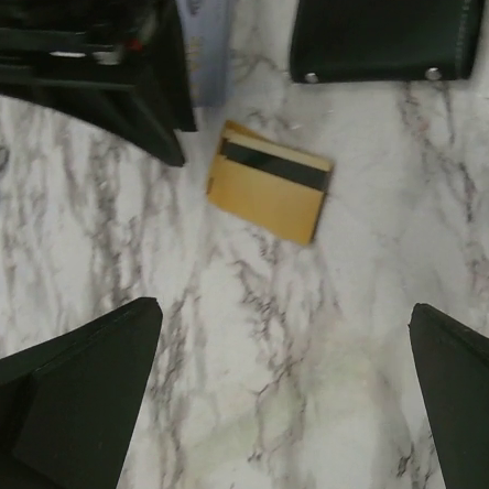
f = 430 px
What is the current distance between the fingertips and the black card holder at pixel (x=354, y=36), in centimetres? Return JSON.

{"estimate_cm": 16.4}

